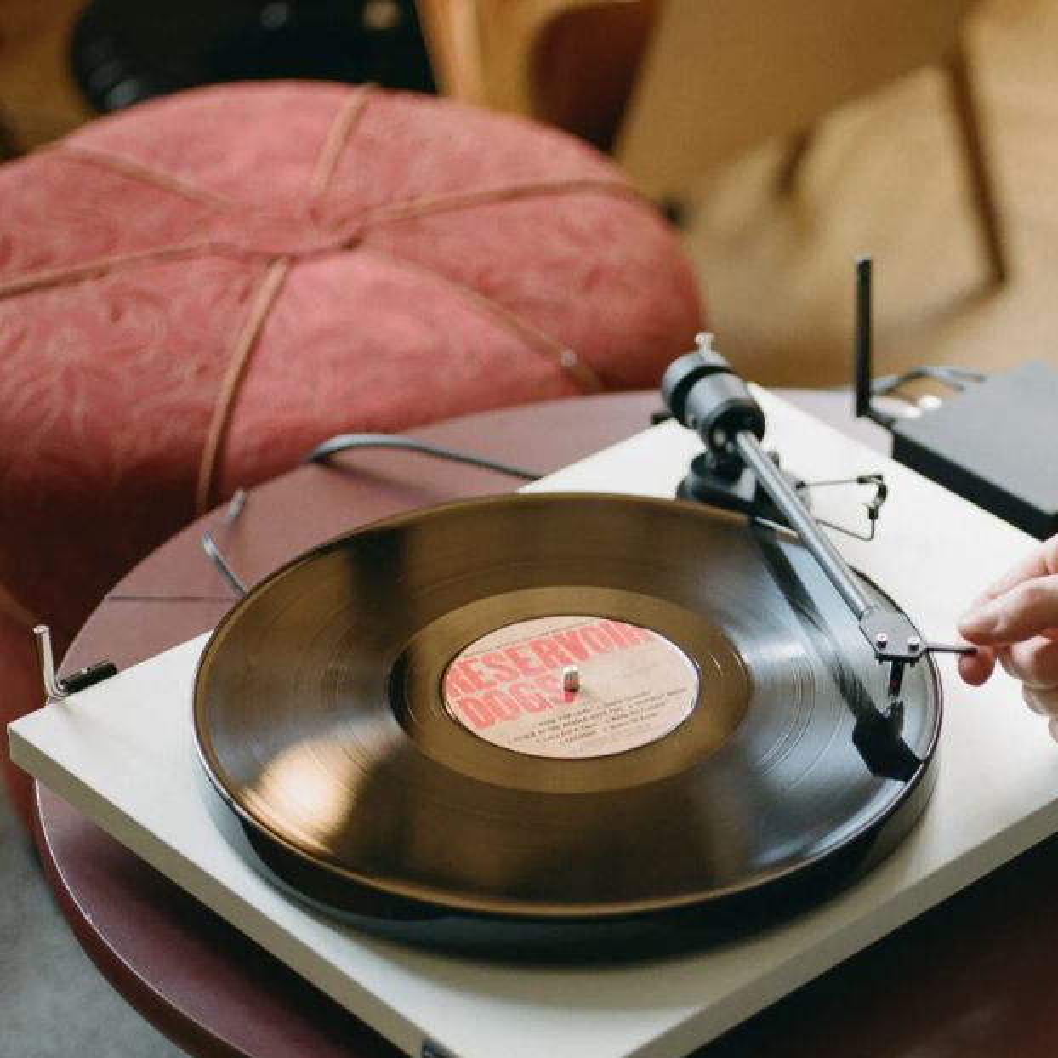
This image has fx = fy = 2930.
Operator: How far does the tonearm tube lie from the point of view of this shot? Give it in m. Leave out the unit.
Robot: 1.32
Operator: please estimate depth for the vinyl record
Give it in m. Leave out the unit.
Robot: 1.18
Operator: From where this photo was taken, how far away is the red and white record label at [570, 686]? Give it in m. Leave out the unit.
Robot: 1.20
Operator: wondering how long the vinyl record is
Give it in m. Leave out the unit.
Robot: 0.29
Operator: From the image, estimate how long the red and white record label at [570, 686] really is. Give it in m. Leave out the unit.
Robot: 0.10
